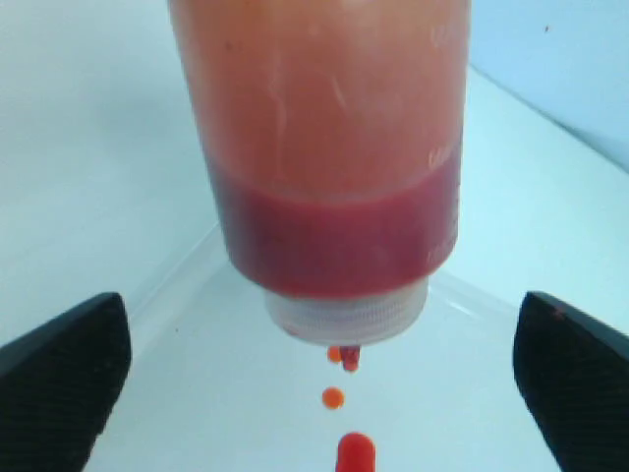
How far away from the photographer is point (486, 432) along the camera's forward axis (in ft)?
0.77

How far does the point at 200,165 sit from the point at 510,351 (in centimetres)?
27.5

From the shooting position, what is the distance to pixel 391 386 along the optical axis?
0.814 feet

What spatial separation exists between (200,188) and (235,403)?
0.14m

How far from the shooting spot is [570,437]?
0.08m

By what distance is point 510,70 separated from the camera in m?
0.37

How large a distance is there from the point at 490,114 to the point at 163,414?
0.30 m

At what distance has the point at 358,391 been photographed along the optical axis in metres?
0.25

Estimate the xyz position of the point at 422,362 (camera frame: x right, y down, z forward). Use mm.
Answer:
(57, 76, 255)

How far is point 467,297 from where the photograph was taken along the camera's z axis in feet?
0.91

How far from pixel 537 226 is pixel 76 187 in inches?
11.90

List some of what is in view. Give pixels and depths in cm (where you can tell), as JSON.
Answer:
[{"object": "nozzle", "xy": [344, 357], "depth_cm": 25.7}, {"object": "bottle", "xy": [334, 177]}]

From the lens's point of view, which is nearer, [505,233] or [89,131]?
[505,233]

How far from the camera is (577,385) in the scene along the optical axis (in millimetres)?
81

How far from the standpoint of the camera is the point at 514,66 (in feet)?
1.21

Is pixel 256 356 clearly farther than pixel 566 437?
Yes

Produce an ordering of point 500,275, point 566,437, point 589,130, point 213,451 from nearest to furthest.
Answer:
point 566,437
point 213,451
point 500,275
point 589,130

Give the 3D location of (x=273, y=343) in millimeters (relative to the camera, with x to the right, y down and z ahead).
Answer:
(-22, 69, 263)
